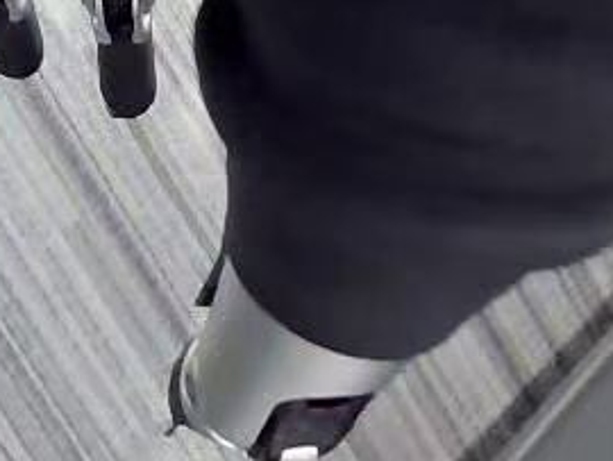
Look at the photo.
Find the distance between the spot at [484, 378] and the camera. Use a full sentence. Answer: The camera's distance to the spot at [484, 378] comes out to 0.837 m.
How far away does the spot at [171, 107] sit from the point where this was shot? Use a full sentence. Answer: The distance between the lens and the spot at [171, 107] is 0.662 m.
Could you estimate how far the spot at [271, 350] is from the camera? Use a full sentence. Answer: From the viewpoint of this photo, the spot at [271, 350] is 0.092 m away.
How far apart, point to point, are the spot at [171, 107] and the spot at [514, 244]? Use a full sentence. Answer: The distance of the spot at [171, 107] from the spot at [514, 244] is about 0.626 m.
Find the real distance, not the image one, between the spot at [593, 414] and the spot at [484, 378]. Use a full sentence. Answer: The direct distance between the spot at [593, 414] and the spot at [484, 378] works out to 0.319 m.
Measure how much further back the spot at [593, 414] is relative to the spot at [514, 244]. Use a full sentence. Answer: In this image, the spot at [593, 414] is behind the spot at [514, 244] by roughly 0.453 m.
